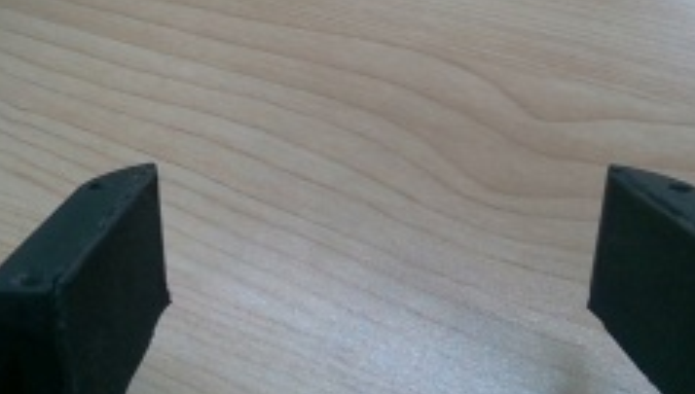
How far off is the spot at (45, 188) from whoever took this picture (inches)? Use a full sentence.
The spot at (45, 188) appears at a camera distance of 6.5 in.
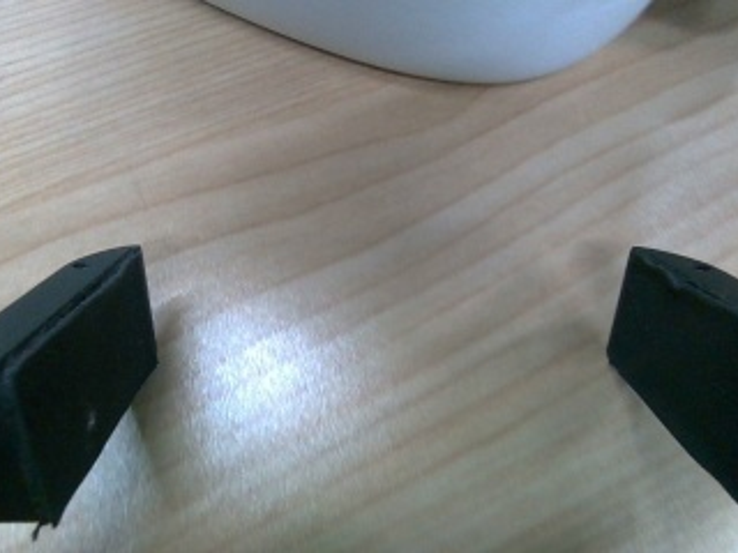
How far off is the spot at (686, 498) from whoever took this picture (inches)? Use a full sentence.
The spot at (686, 498) appears at a camera distance of 3.6 in.
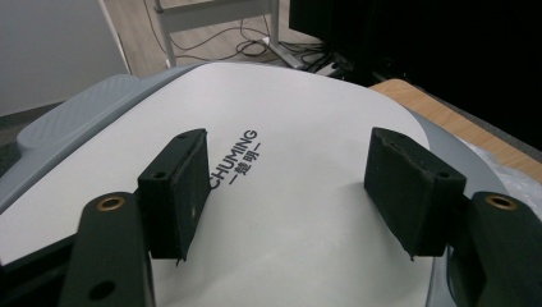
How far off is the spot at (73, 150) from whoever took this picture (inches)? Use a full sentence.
The spot at (73, 150) appears at a camera distance of 5.1 in.
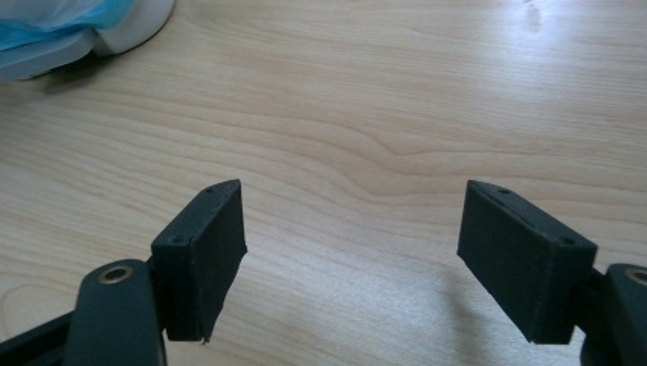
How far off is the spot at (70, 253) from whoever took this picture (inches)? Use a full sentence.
The spot at (70, 253) appears at a camera distance of 6.2 in.
